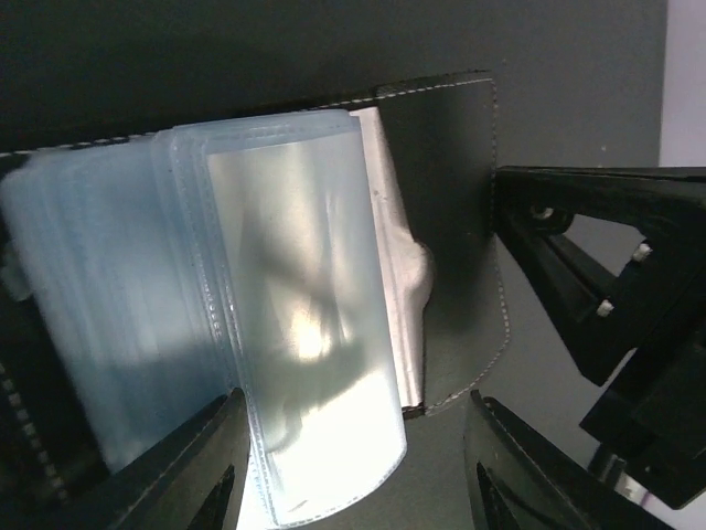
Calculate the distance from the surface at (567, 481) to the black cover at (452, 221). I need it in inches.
About 3.7 inches.
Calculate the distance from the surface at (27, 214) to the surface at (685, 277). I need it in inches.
About 5.6 inches.
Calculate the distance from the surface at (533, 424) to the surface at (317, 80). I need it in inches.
About 9.3 inches.
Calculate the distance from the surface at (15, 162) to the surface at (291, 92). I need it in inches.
About 2.6 inches.
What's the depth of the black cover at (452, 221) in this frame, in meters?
About 0.140 meters.
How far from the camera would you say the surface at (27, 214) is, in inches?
About 2.9 inches.
